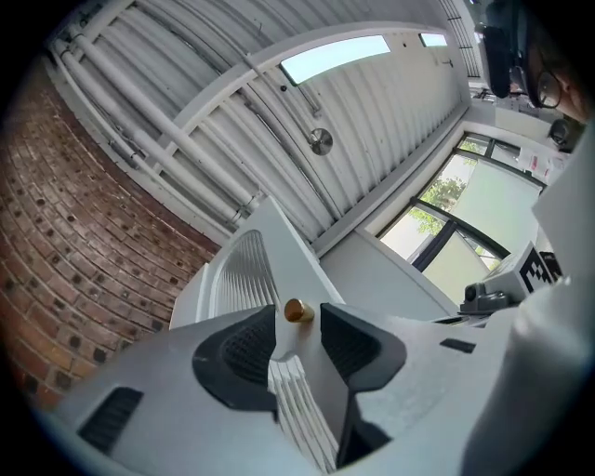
Need depth of the point at [395, 204] from the camera.
A. 1.6 metres
B. 2.7 metres
A
For this image, determine the depth of the point at [358, 240].
A. 0.8 metres
B. 1.6 metres
B
The point at [338, 260] is how far from the camera?
A. 0.8 metres
B. 1.6 metres
C. 3.4 metres
D. 7.1 metres
B
Estimate the distance between the camera and the point at [323, 132].
A. 0.9 metres
B. 0.1 metres
C. 0.4 metres
D. 0.2 metres
A
How far away does the point at [397, 205] sit from the point where this was shot?
A. 0.9 metres
B. 1.7 metres
C. 3.0 metres
D. 0.5 metres
B
depth of the point at [414, 304]
A. 0.9 metres
B. 0.5 metres
A
How far from the point at [323, 132] is the point at [414, 304]?
A. 3.4 metres
B. 1.5 metres
B
The point at [395, 178] — depth?
A. 3.2 metres
B. 1.6 metres
C. 6.2 metres
B
